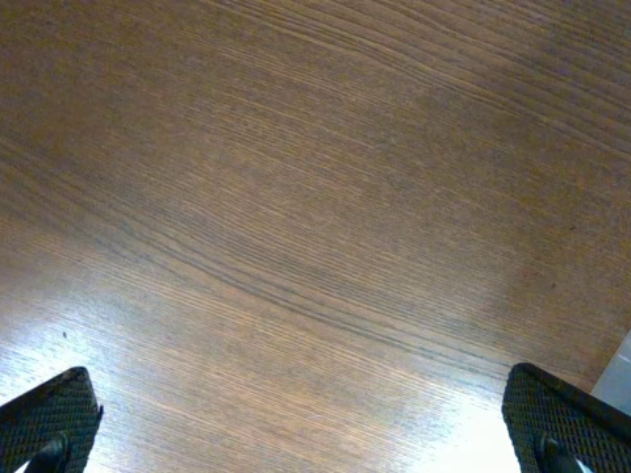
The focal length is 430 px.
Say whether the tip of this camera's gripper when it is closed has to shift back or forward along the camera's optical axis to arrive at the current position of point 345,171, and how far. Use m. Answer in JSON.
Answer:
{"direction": "forward", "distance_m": 0.166}

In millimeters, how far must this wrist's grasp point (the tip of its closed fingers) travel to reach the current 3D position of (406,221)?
186

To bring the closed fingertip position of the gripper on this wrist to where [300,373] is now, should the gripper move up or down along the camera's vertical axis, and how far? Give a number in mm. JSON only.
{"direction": "down", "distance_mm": 61}

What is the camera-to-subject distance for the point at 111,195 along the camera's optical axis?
0.273 m

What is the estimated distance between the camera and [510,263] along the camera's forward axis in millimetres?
268

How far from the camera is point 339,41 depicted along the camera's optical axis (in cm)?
24.5

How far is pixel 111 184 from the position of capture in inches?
10.69

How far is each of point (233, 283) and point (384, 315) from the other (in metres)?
0.102

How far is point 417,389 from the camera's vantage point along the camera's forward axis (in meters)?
0.291

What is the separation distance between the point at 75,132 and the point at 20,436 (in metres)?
0.243

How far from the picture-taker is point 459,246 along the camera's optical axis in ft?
0.878

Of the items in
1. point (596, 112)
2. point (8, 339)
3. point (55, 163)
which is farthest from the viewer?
point (8, 339)

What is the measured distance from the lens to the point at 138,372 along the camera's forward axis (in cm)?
30.0

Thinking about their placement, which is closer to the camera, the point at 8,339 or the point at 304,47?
the point at 304,47

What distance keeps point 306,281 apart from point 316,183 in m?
0.064

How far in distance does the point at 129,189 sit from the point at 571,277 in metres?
0.285

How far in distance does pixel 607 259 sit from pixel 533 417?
225mm

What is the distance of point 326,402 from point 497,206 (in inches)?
6.79

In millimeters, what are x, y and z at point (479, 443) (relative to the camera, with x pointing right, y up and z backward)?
(114, -144, -297)

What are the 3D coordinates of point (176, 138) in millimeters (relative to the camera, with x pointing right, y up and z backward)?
(-86, 61, -263)

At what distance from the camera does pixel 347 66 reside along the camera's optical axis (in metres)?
0.248

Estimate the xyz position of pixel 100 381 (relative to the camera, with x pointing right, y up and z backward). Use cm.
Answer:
(-15.6, -10.5, -30.4)

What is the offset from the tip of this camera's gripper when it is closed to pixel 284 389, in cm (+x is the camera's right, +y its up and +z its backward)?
(-1.8, -7.3, -20.1)

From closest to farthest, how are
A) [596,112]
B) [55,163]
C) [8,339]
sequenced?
[596,112] → [55,163] → [8,339]

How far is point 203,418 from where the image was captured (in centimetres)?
30.5

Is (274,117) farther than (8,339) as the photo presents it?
No
